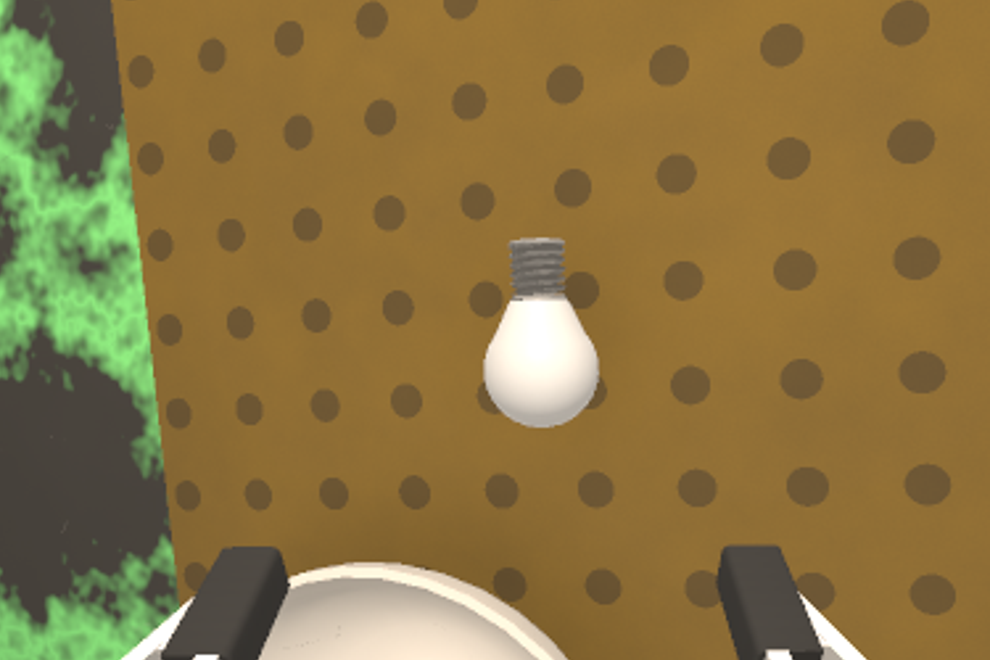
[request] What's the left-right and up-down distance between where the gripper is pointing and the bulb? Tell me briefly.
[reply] 0.6 centimeters right and 0.6 centimeters up should do it.
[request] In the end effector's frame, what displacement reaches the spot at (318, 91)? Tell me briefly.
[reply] Should be 7.0 centimeters left, 5.9 centimeters up and 15.7 centimeters forward.
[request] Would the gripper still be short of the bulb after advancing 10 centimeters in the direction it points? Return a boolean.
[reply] False
